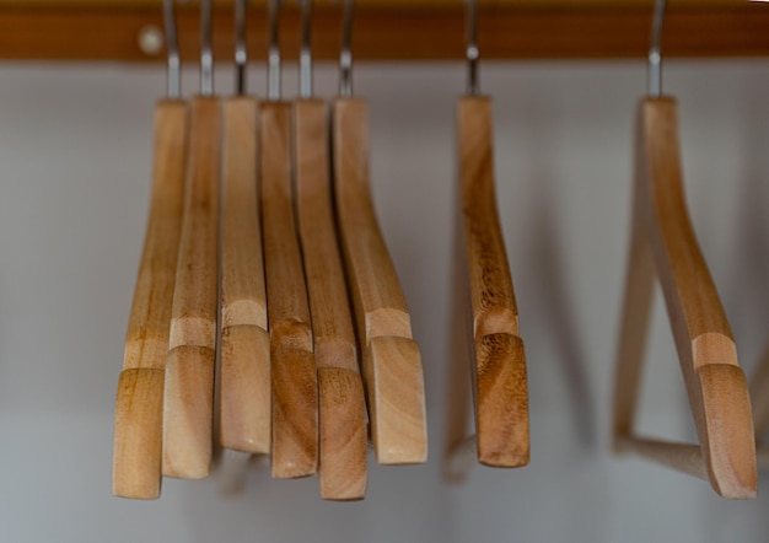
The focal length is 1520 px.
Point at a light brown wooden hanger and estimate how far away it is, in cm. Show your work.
Location: (152, 317)
Edges: (130, 494), (175, 100)
Size in the image = √((175 − 130)² + (494 − 100)²) = 397 px
True size ≈ 14.0 cm
Depth = focal length × true size / size in the image = 1520 × 14.0 / 397 = 53.6 cm
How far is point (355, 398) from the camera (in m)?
0.52
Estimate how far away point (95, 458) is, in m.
0.76
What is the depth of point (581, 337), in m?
0.80
